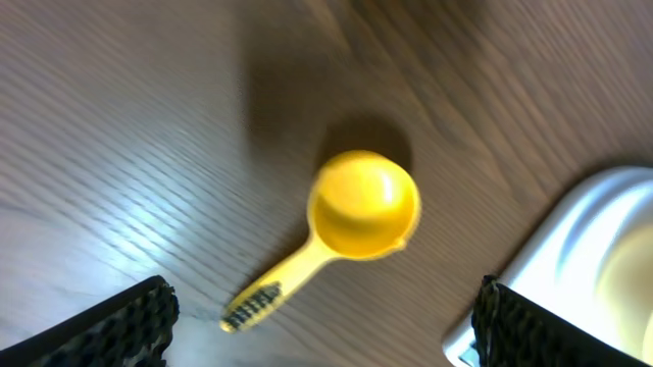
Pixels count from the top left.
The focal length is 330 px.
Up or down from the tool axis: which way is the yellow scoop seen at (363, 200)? Move the gripper down.
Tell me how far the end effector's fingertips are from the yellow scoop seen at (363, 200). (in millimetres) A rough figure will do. 129 millimetres, roughly.
